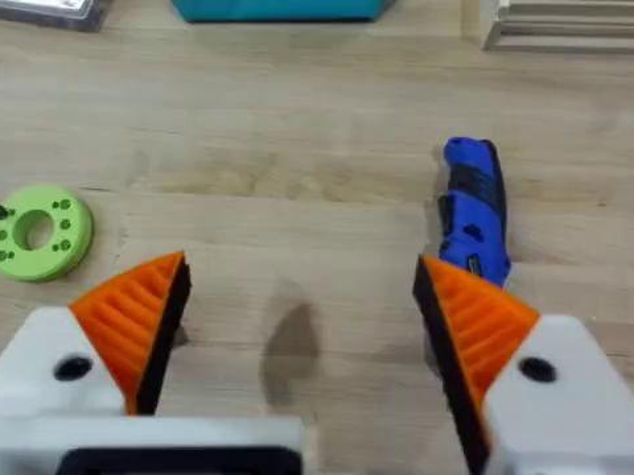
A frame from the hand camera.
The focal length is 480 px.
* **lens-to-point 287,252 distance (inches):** 16.9
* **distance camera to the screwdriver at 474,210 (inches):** 15.7
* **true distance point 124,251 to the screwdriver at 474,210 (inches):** 12.1
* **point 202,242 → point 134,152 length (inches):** 4.7
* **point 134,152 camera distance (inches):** 18.2
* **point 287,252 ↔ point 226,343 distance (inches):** 3.7
